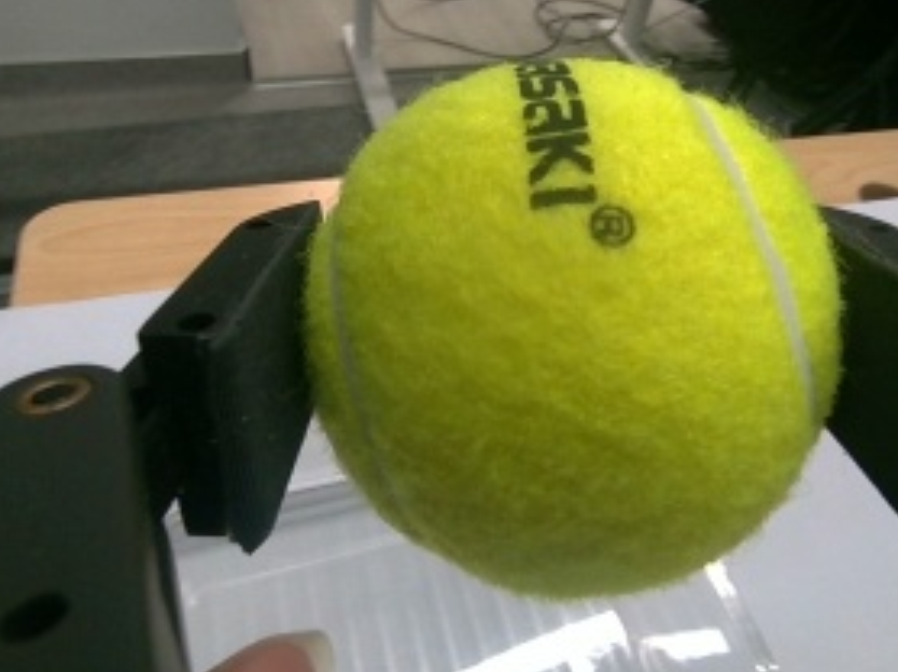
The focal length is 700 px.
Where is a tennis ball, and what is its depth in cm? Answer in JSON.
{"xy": [573, 305], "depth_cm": 7.4}
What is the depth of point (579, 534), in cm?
7.9
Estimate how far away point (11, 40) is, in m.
1.435
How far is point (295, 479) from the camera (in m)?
0.264
